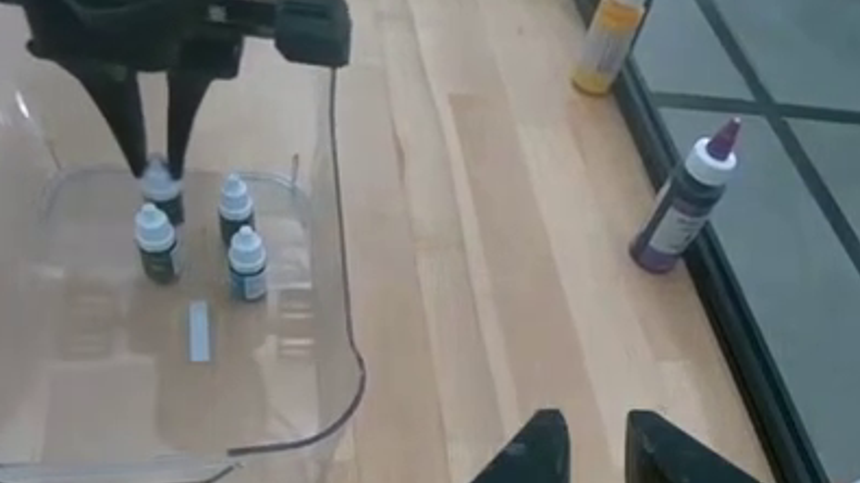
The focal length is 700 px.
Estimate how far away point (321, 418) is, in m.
0.369
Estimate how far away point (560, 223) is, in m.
0.494
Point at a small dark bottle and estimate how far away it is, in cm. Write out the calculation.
Pixel: (155, 236)
Edges: (147, 203), (167, 283)
Size in the image = √((167 − 147)² + (283 − 203)²) = 82 px
True size ≈ 4.6 cm
Depth = focal length × true size / size in the image = 700 × 4.6 / 82 = 39.3 cm
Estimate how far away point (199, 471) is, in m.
0.328
